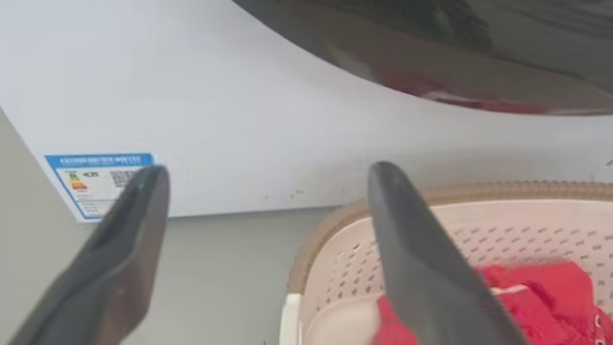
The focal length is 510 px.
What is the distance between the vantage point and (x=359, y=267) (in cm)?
39.7

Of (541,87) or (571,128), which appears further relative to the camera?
(571,128)

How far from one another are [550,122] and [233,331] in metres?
0.300

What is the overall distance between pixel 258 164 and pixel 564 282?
0.260m

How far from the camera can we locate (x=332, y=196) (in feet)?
1.457

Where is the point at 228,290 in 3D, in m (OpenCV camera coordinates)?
(-0.069, 0.104, 0.455)

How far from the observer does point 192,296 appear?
45.0 cm

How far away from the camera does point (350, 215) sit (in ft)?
1.132

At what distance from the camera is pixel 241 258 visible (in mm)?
470

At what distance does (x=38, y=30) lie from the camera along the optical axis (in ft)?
0.802

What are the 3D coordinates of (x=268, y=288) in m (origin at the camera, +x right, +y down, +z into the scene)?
(-0.034, 0.103, 0.457)

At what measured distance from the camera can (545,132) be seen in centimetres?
38.6

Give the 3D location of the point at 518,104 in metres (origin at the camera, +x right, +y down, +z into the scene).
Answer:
(0.113, -0.036, 0.275)

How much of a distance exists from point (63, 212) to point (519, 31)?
1.386ft

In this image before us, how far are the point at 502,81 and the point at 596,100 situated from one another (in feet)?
0.205

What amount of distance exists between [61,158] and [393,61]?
0.247 meters

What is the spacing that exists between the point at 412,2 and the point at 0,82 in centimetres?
22.7

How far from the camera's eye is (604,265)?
0.406 m

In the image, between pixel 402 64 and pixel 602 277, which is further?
pixel 602 277

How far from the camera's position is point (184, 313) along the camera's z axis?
0.442 meters
